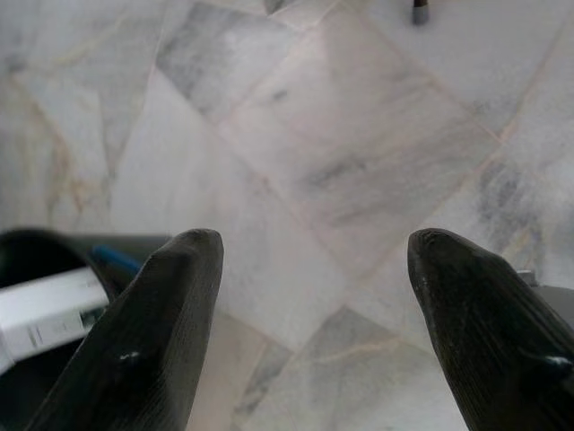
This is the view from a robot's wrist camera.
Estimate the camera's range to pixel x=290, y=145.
26.0 in.
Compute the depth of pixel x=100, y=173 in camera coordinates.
30.7 in.
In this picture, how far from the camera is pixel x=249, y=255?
26.8 in.
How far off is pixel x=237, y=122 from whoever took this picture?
27.0 in.
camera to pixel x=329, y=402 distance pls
25.6 in.
